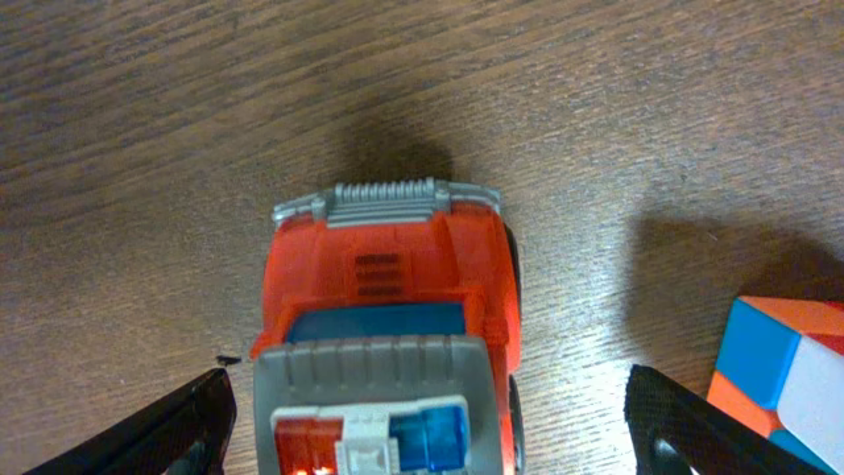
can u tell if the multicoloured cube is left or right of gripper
Right
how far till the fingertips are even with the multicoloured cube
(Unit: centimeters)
Approximately 1.3 cm
